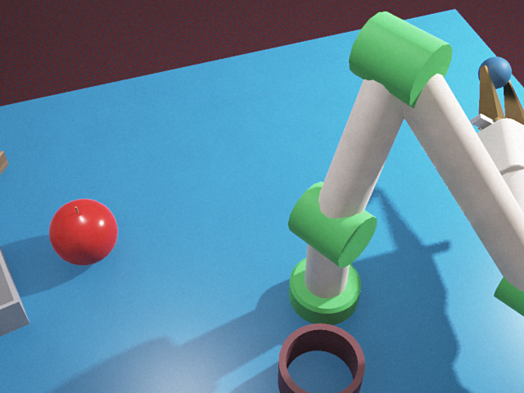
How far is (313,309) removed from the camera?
2.646 ft

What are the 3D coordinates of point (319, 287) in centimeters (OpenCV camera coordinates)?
(6.5, 10.3, 79.9)

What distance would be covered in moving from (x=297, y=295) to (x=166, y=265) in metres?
0.176

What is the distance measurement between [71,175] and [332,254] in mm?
435

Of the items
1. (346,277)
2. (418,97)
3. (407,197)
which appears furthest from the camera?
(407,197)

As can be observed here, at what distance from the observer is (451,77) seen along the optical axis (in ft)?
3.662

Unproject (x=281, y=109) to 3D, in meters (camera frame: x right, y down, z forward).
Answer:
(0.029, -0.132, 1.069)

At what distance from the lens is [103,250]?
33.51 inches

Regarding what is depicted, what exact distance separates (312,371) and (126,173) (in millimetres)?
385

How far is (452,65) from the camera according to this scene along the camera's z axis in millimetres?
1134

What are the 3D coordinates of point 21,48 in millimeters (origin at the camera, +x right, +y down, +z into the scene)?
(-721, -443, 2125)

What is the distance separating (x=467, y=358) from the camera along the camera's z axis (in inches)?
31.61

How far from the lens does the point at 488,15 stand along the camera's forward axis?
2.234m

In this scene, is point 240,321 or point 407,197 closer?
point 240,321

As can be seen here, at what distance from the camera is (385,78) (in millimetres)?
630

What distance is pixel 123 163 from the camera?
3.271 feet

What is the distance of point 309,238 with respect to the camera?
733mm

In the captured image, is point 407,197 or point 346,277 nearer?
point 346,277

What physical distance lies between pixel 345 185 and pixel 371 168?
0.031 metres

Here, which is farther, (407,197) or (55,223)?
(407,197)

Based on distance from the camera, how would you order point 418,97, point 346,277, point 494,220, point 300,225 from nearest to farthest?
point 418,97
point 494,220
point 300,225
point 346,277

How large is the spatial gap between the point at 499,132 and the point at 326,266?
247 mm

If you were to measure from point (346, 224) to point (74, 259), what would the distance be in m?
0.341
